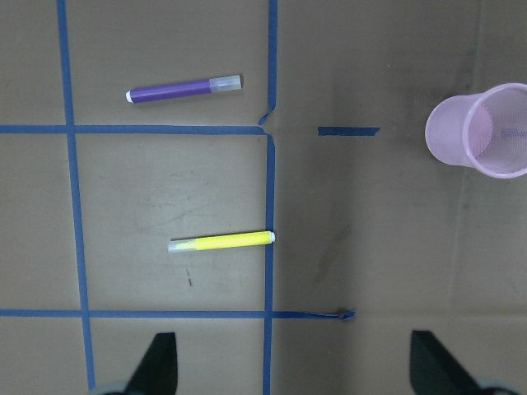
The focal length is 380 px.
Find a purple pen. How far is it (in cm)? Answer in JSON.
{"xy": [191, 88], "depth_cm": 43.9}
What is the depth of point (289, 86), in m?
0.448
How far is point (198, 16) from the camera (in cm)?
43.3
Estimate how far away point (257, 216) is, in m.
0.476
